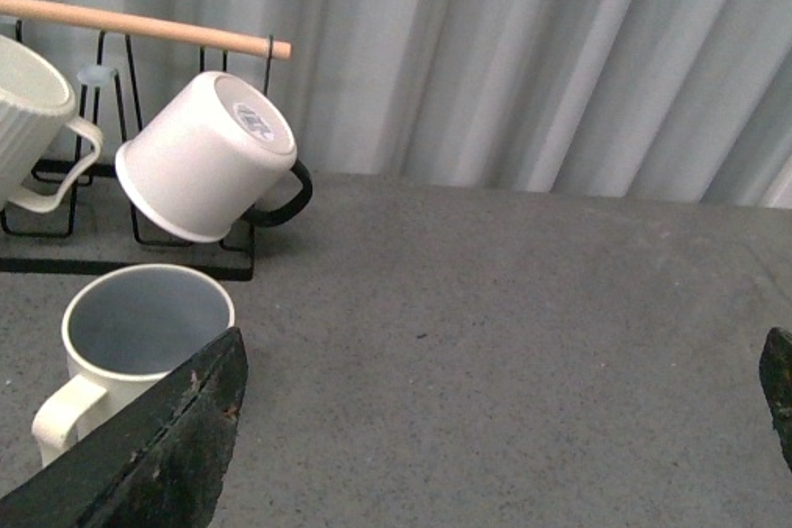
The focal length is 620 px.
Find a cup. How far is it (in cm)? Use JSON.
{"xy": [8, 102], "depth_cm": 35.8}
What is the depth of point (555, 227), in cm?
71.4
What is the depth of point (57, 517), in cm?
6.1
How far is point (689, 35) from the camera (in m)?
0.691
